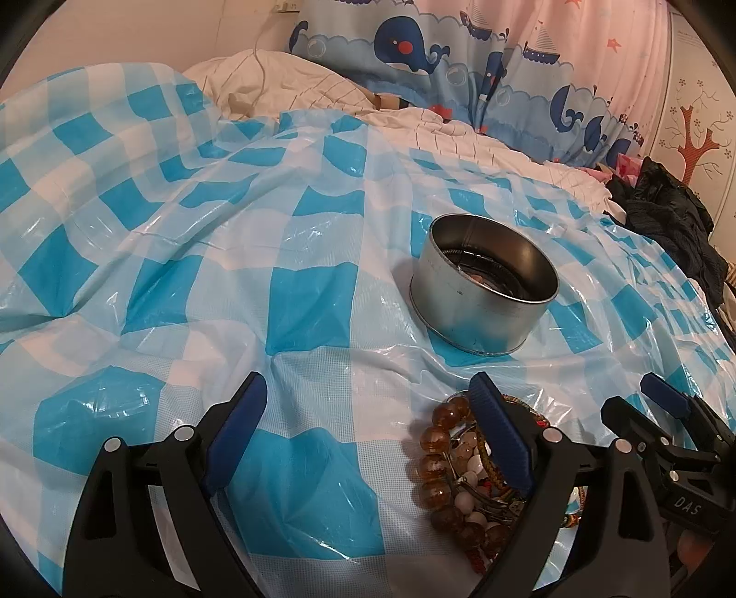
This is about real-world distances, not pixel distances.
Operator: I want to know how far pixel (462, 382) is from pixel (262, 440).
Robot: 10.2 centimeters
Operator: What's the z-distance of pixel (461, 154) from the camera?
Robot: 64.6 centimeters
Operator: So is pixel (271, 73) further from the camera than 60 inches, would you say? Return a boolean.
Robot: false
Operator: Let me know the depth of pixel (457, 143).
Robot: 66.3 centimeters
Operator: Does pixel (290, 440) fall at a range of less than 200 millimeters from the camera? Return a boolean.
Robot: true
